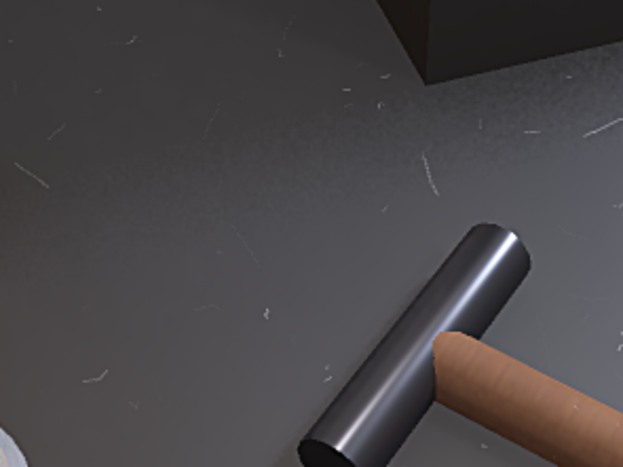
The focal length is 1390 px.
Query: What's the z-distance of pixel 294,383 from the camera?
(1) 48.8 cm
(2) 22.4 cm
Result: 1
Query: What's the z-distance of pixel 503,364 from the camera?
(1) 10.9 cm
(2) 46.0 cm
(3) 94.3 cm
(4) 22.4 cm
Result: 2
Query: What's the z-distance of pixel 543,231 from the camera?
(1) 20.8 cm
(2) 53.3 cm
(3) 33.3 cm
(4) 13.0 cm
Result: 2
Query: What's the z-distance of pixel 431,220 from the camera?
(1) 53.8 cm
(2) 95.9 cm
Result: 1
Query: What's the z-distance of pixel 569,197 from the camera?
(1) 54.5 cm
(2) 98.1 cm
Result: 1
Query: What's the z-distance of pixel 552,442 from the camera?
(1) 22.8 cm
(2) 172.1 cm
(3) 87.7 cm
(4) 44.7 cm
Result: 4
